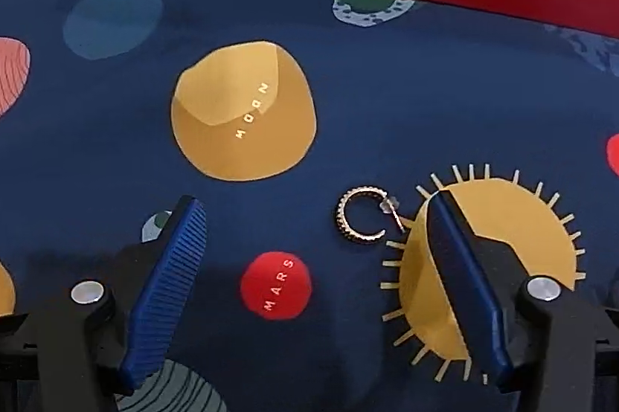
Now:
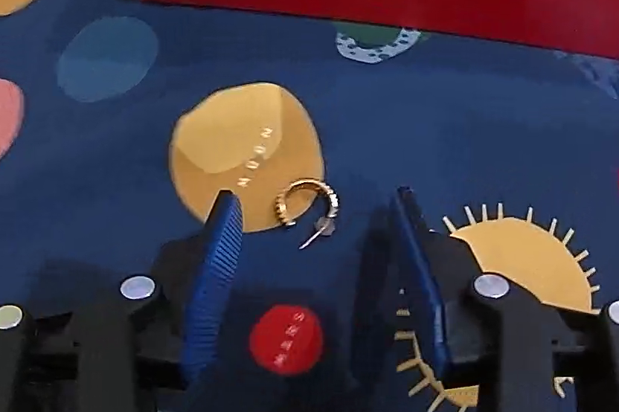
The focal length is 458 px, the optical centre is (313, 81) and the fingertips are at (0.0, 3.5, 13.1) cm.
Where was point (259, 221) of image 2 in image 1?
[253, 171]
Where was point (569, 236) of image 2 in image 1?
[555, 200]
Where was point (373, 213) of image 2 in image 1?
[362, 166]
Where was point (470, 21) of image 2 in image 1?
out of view
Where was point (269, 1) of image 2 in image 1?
out of view
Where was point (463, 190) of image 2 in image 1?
[450, 149]
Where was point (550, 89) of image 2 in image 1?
[540, 61]
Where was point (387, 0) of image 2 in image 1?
out of view
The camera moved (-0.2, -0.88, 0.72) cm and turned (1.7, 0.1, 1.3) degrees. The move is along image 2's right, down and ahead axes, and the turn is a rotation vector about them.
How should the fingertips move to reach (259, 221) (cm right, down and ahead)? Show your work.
In image 1: (253, 171)
Lens distortion: too large to triangulate
Depth by eye ≈ 12.8 cm
Right of the camera ≈ -1.6 cm
Down from the camera ≈ 4.1 cm
From the fingertips = (right, down, depth) − fingertips = (-1.6, 4.1, 12.8) − (0.0, 3.5, 13.1) = (-1.6, 0.6, -0.3) cm
Between the fingers? yes
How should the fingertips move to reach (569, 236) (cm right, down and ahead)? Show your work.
In image 1: (555, 200)
Lens distortion: too large to triangulate
Depth by eye ≈ 13.0 cm
Right of the camera ≈ 8.6 cm
Down from the camera ≈ 5.2 cm
From the fingertips = (right, down, depth) − fingertips = (8.6, 5.2, 13.0) − (0.0, 3.5, 13.1) = (8.6, 1.7, -0.1) cm
Between the fingers? no
